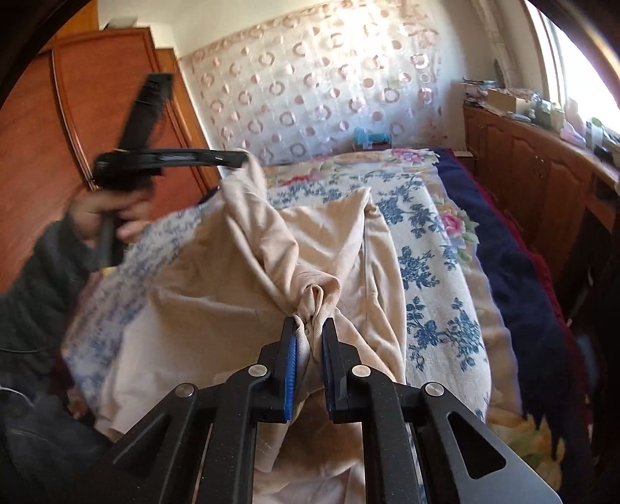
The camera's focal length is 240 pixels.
nearer of the point at (347, 97) and the point at (338, 159) ... point at (338, 159)
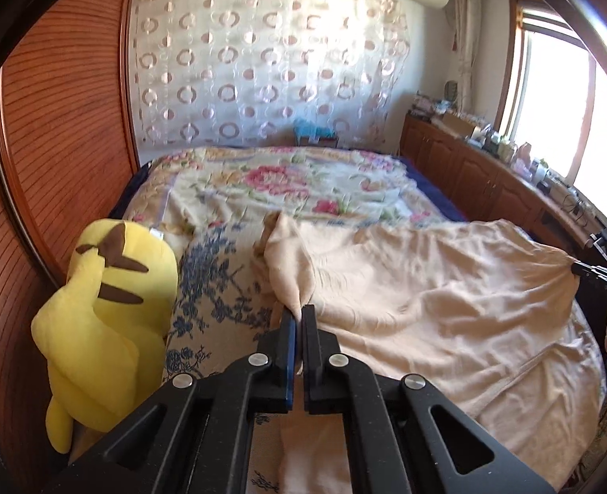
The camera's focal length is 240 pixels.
nearer of the point at (455, 122) and the point at (250, 215) ... point at (250, 215)
